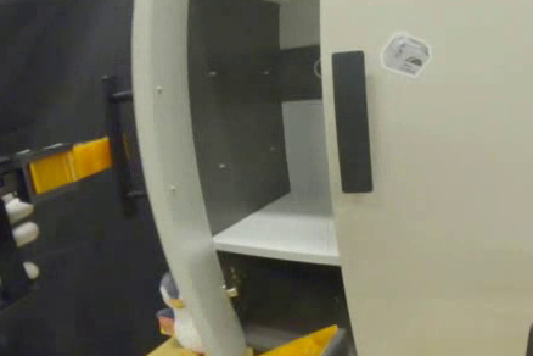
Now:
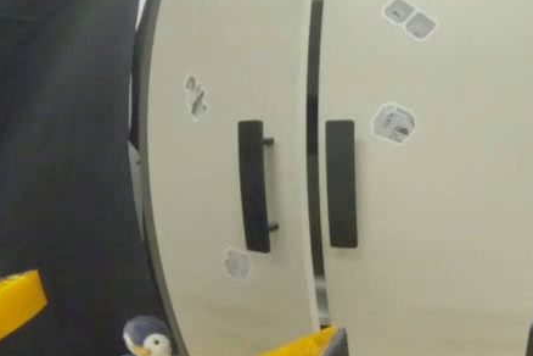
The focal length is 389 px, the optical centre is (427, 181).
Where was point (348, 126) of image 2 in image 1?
[357, 57]
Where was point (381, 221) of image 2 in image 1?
[396, 156]
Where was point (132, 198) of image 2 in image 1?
hidden
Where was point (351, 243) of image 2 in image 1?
[365, 184]
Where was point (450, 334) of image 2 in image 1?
[473, 274]
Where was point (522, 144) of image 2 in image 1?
out of view
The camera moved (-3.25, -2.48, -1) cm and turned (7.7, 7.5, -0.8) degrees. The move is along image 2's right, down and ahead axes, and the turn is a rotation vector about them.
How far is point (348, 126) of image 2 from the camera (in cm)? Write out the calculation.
In image 1: (357, 57)
Lens distortion: too large to triangulate
Depth by eye ≈ 38.4 cm
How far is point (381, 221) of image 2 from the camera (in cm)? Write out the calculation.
In image 1: (396, 156)
Lens distortion: too large to triangulate
Depth by eye ≈ 39.7 cm
